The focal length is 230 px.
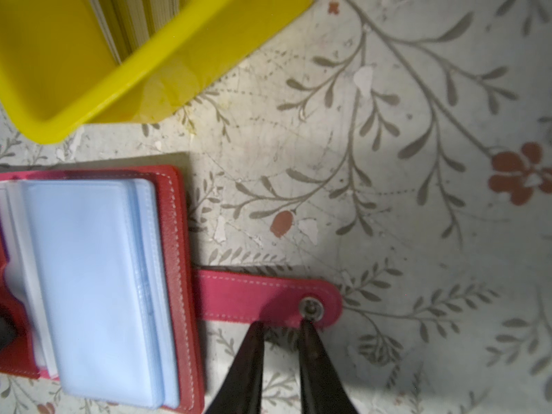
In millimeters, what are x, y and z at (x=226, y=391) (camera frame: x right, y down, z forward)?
(-13, 45, 63)

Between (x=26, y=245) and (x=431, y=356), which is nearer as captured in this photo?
(x=431, y=356)

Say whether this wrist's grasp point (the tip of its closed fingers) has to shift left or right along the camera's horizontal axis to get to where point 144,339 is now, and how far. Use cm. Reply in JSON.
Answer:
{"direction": "left", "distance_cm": 5.7}

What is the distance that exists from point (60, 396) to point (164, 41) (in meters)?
0.183

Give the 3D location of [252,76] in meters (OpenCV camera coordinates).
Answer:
(-0.008, -0.044, 0.084)

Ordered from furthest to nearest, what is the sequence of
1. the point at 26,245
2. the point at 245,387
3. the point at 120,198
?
the point at 26,245
the point at 120,198
the point at 245,387

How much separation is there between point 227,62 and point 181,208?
52mm

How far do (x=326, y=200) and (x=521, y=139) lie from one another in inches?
2.46

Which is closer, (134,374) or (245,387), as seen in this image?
(245,387)

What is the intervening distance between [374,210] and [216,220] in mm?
62

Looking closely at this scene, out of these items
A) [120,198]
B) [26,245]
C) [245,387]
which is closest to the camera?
[245,387]

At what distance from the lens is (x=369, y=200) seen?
0.082 meters

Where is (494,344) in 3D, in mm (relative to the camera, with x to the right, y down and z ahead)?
(77, 45, 80)

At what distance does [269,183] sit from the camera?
0.293 ft

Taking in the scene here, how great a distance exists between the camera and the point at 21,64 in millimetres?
62

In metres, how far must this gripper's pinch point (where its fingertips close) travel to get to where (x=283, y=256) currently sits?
0.031

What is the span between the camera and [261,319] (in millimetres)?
96

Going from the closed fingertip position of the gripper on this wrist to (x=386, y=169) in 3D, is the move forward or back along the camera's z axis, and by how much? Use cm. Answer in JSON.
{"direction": "back", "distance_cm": 1.7}

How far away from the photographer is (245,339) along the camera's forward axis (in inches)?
3.28

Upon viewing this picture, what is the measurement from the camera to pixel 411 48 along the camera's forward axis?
0.236 feet

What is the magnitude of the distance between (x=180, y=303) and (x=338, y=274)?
63 mm

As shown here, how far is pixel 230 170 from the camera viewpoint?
0.302 feet

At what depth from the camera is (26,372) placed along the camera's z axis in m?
0.125

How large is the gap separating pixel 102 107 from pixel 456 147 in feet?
0.331

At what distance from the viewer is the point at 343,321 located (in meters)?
0.091

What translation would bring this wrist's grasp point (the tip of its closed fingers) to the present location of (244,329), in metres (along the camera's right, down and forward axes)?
(-0.018, 0.000, 0.006)

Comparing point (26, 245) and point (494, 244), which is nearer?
point (494, 244)
